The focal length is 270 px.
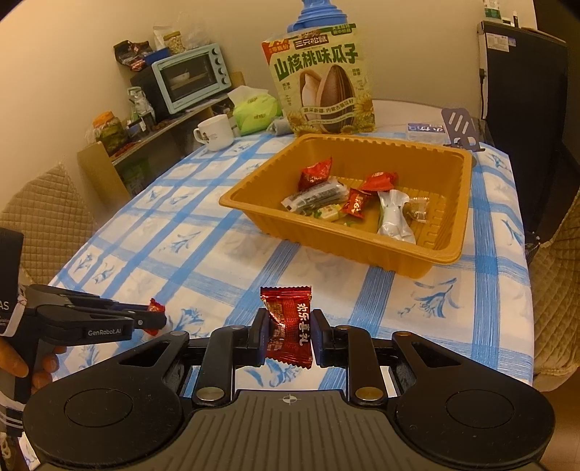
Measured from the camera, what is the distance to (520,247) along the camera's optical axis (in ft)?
0.794

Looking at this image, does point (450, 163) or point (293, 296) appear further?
point (450, 163)

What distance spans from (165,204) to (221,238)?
0.752 feet

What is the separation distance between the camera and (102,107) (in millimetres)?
1004

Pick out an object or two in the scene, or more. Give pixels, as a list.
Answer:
- orange tray (254, 203)

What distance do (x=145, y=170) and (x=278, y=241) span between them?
1331 mm

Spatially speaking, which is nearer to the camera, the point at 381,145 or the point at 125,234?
the point at 381,145

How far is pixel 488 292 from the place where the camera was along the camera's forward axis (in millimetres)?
215

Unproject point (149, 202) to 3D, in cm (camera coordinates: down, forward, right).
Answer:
(-11.0, 55.5, -32.1)

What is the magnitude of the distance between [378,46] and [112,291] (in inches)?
48.56

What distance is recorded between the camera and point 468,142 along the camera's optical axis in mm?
350

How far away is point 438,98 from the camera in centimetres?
89.5

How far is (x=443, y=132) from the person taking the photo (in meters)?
0.423

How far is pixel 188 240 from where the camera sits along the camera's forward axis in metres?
0.397

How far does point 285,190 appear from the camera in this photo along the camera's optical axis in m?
0.397

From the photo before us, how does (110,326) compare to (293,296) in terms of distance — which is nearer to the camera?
(293,296)

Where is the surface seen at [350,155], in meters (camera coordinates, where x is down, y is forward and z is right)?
(-0.146, 0.394, 0.094)

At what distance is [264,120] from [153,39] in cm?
116.4
